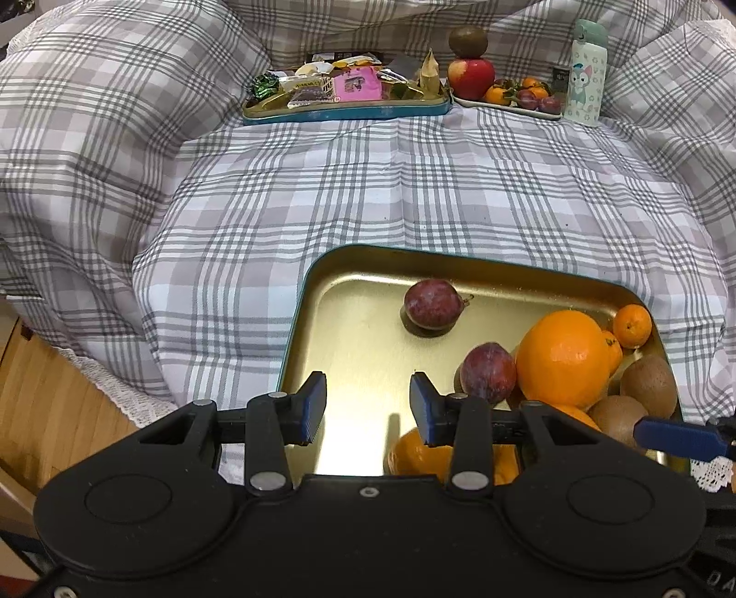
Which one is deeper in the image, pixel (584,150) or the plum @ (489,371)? pixel (584,150)
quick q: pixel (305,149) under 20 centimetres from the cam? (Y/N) N.
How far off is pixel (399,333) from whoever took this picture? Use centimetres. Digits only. 25
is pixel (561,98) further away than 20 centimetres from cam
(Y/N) Y.
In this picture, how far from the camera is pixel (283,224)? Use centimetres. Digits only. 31
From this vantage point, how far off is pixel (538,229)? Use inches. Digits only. 12
